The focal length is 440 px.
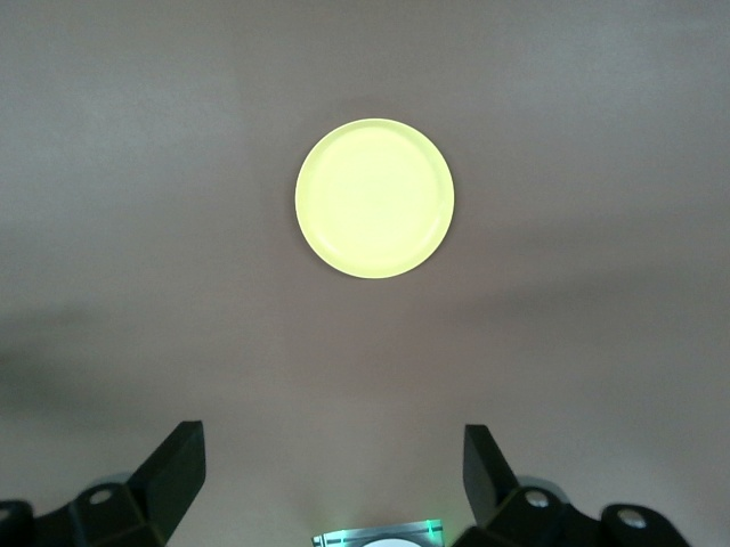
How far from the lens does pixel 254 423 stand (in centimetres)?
59.9

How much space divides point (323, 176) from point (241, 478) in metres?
0.436

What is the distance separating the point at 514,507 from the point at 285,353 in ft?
1.625

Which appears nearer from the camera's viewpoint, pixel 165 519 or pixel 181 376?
pixel 165 519

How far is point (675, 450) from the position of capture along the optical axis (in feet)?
2.048

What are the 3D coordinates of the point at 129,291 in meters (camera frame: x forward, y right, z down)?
(0.548, -0.298, 0.020)

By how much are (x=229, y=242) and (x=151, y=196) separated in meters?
0.105

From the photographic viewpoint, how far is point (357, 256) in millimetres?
541

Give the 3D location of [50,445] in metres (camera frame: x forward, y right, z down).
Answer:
(0.600, -0.436, 0.233)

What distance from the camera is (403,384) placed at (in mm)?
589

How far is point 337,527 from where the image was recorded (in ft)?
2.122

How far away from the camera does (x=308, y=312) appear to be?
56.1 cm

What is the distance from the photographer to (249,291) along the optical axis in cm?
55.2

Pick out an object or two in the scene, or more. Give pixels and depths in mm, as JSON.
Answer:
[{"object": "yellow plate", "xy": [375, 198], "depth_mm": 524}]

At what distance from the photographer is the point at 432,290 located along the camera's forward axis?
557mm

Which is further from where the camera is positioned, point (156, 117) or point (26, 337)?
point (26, 337)

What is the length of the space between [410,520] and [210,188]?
1.776 feet

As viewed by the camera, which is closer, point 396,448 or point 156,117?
point 156,117
